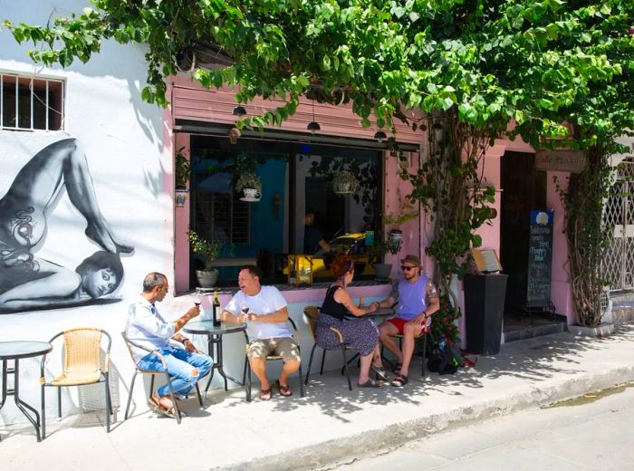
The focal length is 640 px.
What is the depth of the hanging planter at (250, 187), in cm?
704.3
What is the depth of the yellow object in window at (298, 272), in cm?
729.3
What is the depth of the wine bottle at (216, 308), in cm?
606.2
